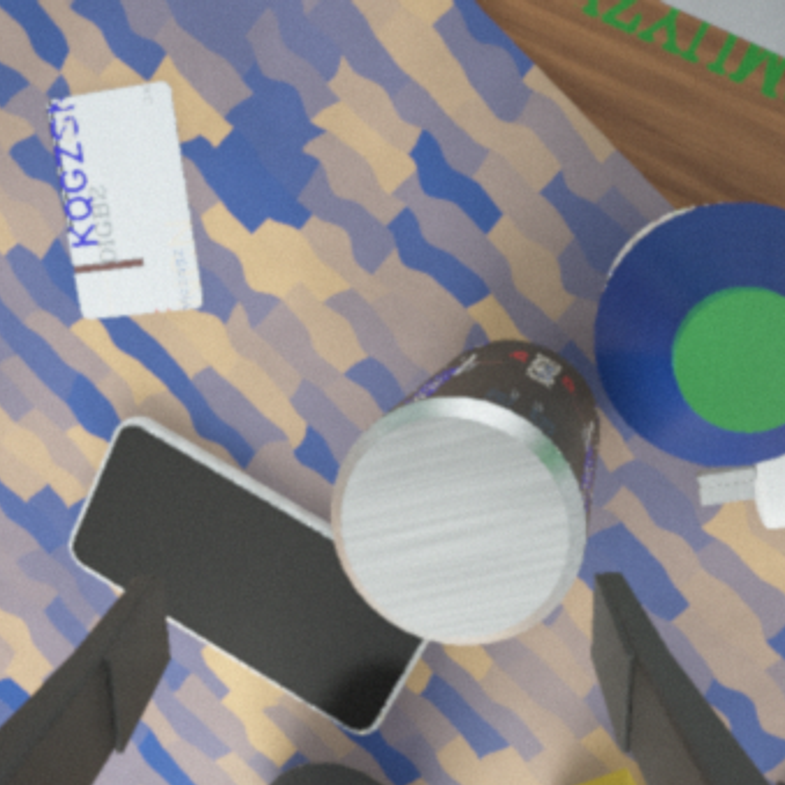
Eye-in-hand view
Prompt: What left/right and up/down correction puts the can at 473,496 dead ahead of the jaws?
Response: 2.0 centimetres right / 0.1 centimetres up

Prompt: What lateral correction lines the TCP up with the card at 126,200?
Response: 11.0 centimetres left

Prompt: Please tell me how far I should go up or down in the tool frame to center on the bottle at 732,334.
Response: 4.6 centimetres up

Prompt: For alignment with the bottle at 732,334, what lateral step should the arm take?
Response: 7.3 centimetres right

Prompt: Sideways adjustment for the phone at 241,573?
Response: 6.7 centimetres left

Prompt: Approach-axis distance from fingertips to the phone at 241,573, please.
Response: about 18.9 centimetres

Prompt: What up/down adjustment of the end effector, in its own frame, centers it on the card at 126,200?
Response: 6.4 centimetres up

